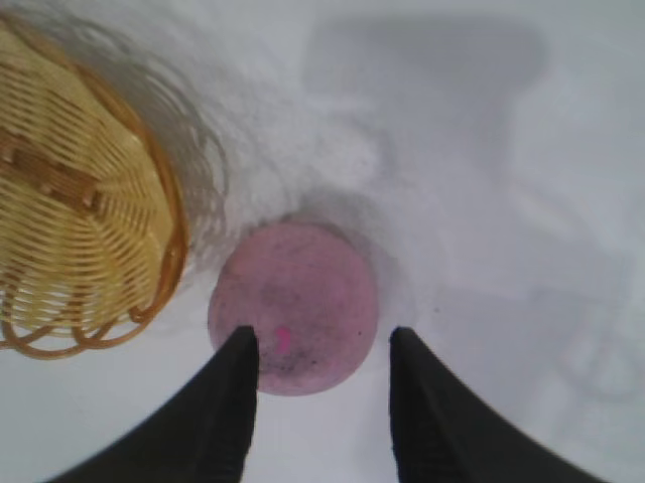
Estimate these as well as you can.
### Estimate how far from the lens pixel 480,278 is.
194 mm

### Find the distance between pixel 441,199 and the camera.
191 mm

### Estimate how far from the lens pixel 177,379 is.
225 mm

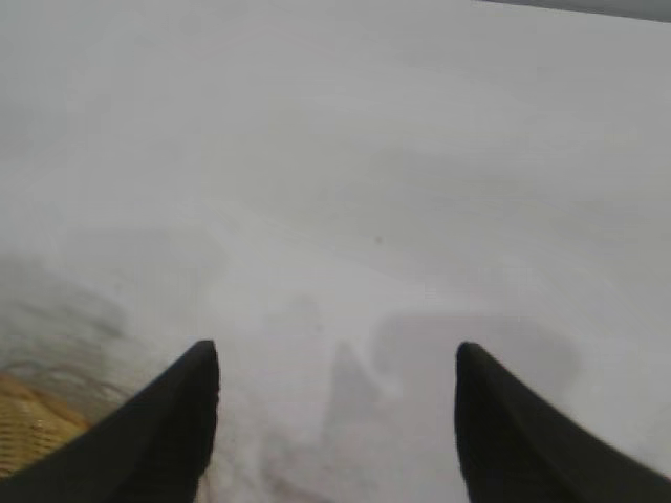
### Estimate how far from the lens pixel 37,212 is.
310 mm

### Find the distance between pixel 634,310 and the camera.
225 mm

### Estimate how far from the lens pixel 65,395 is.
270 mm

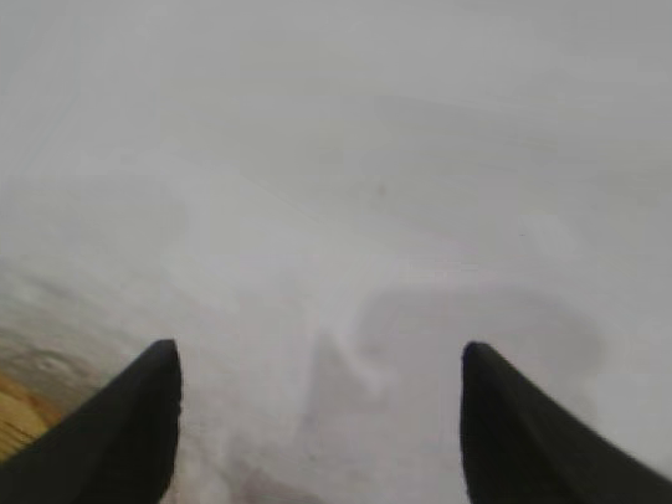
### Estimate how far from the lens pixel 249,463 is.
239 mm

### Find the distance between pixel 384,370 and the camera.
238 mm

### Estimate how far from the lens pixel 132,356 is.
258 mm

